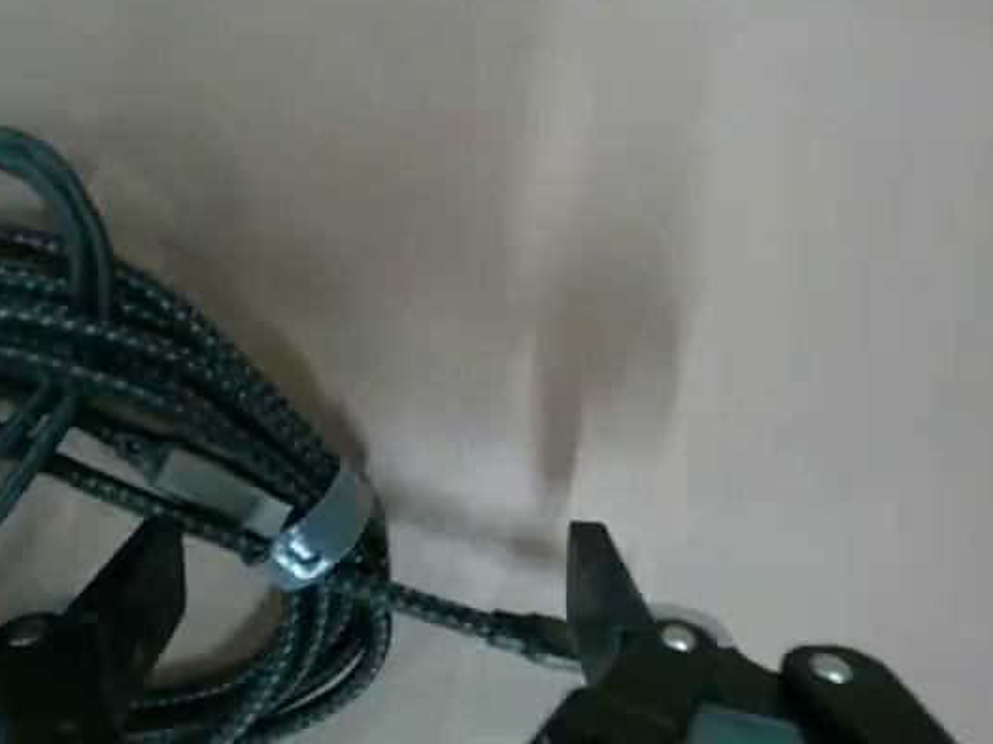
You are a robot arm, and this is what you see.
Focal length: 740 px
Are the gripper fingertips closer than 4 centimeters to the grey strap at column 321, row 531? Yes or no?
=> Yes.
